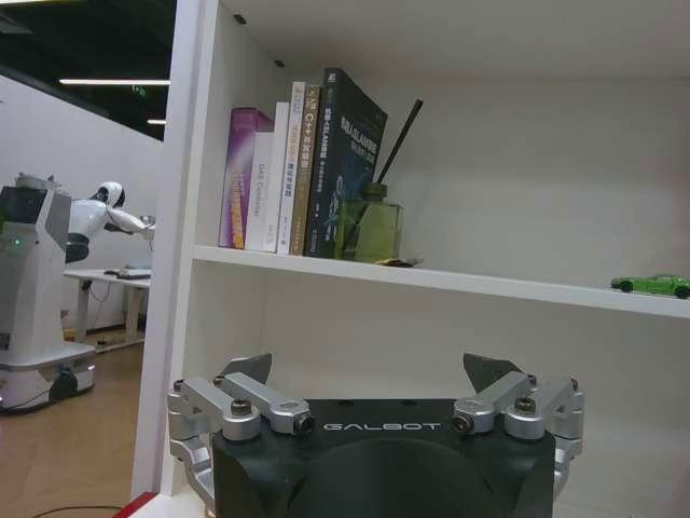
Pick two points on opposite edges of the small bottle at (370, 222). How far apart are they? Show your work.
Real size ≈ 9.2 cm
Endpoints: (339, 218), (401, 226)
Apparent size = √((401 − 339)² + (226 − 218)²) = 63 px
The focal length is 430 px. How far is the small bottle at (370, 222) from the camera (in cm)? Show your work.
Depth = focal length × real size ÷ apparent size = 430 × 9.2 ÷ 63 = 62.8 cm
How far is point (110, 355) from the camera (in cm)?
352.2
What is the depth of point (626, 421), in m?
0.642
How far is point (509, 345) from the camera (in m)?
0.684
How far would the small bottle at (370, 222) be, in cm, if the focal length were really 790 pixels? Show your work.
Depth = focal length × real size ÷ apparent size = 790 × 9.2 ÷ 63 = 115.4 cm
